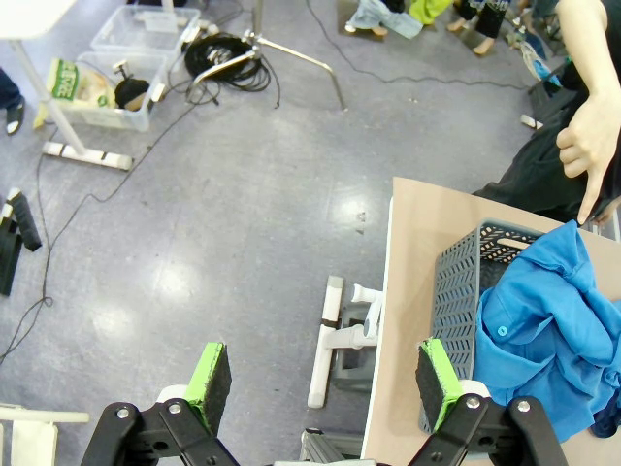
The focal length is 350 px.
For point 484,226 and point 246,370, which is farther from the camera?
point 246,370

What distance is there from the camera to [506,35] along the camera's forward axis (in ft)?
7.20

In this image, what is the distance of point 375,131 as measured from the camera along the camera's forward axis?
1.63 metres

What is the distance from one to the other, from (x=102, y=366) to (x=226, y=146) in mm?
1052

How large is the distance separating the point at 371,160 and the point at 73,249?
136.5 centimetres

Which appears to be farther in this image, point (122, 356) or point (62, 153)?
point (62, 153)

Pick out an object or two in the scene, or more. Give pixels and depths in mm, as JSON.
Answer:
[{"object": "floor", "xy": [194, 215], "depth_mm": 1362}]

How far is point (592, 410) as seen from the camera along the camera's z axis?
1.163 feet

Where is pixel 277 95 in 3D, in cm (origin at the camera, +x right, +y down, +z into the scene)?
(-16.1, -65.7, 160.6)

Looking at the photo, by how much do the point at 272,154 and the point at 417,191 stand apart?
1.04m

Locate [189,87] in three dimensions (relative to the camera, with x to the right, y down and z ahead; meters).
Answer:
(-0.585, -0.694, 1.530)

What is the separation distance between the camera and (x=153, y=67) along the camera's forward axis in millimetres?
1439

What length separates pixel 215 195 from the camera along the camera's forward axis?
140.0cm

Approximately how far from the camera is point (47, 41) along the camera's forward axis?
5.226 ft

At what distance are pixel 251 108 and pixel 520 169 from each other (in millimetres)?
1183

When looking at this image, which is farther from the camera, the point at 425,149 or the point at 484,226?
the point at 425,149

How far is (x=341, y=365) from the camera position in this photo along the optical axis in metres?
1.20

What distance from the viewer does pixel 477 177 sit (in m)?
1.66
